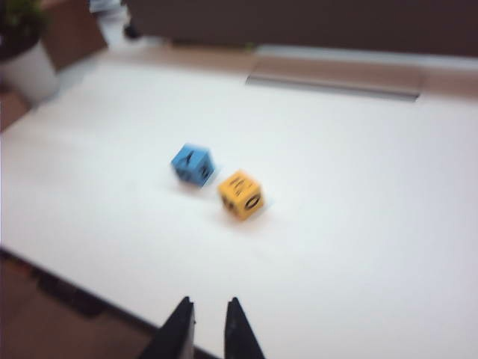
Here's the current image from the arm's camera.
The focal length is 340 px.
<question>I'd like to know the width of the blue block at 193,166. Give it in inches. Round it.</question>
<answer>Close to 3in.</answer>
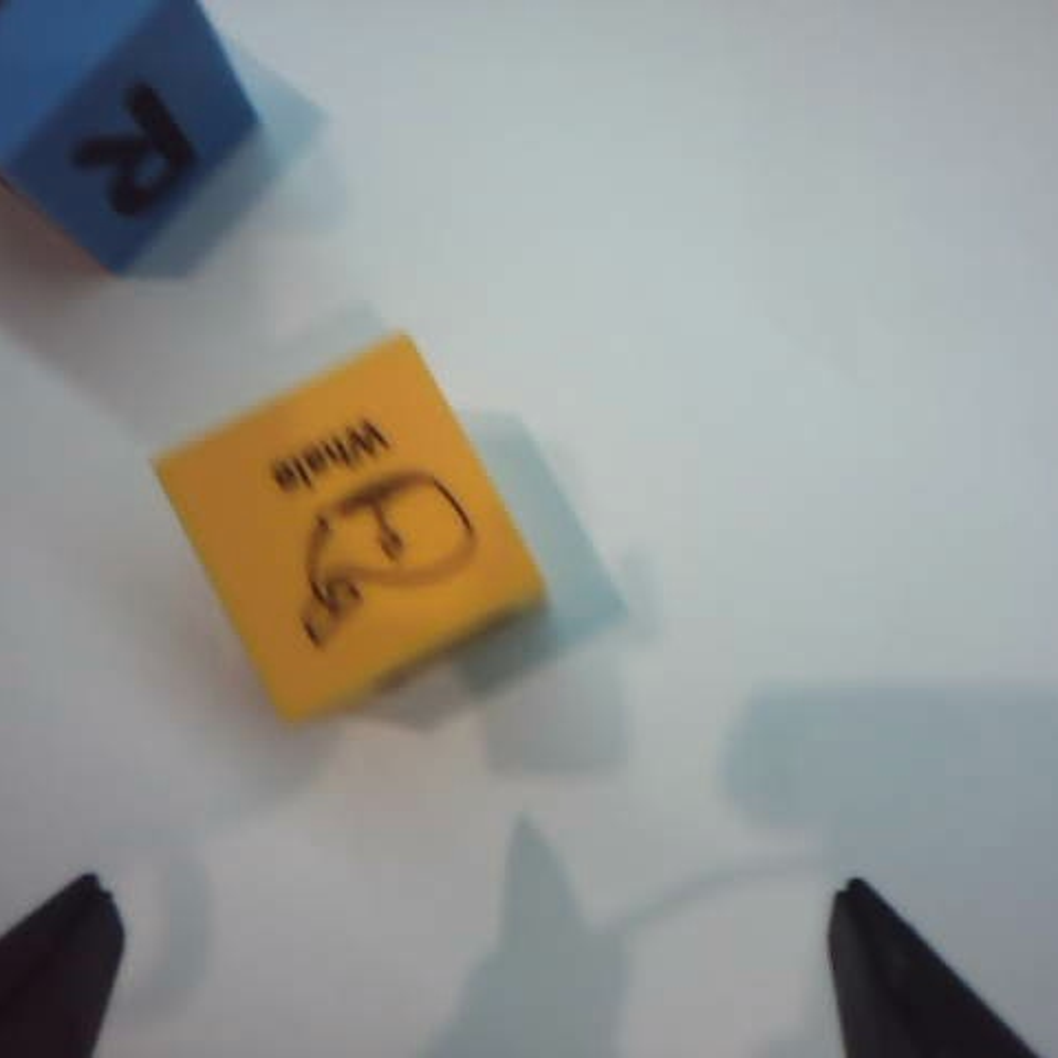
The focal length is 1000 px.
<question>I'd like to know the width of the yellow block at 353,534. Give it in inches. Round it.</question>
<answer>Close to 2in.</answer>
